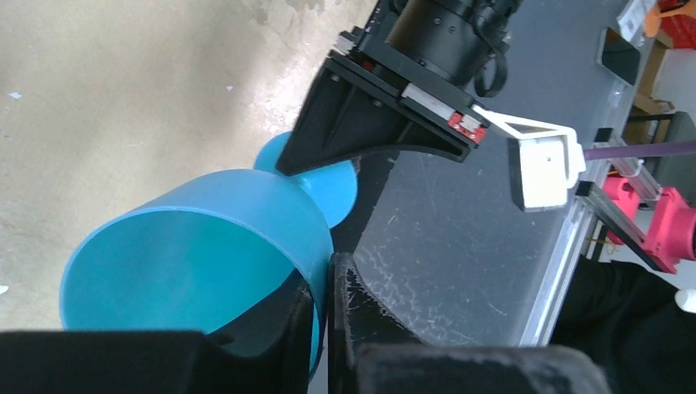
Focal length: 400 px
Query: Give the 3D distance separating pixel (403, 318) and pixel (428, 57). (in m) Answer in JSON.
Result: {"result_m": 0.393}
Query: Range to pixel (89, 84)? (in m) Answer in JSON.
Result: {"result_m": 0.330}
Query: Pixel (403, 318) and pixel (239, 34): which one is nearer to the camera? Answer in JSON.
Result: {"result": "pixel (239, 34)"}
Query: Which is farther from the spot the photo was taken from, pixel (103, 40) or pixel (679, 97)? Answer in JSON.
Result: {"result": "pixel (679, 97)"}
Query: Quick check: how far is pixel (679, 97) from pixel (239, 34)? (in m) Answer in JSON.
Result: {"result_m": 2.677}
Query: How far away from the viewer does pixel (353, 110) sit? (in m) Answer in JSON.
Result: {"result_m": 0.243}
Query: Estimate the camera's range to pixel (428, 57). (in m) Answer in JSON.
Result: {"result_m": 0.220}
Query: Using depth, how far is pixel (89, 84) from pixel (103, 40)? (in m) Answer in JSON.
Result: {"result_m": 0.038}
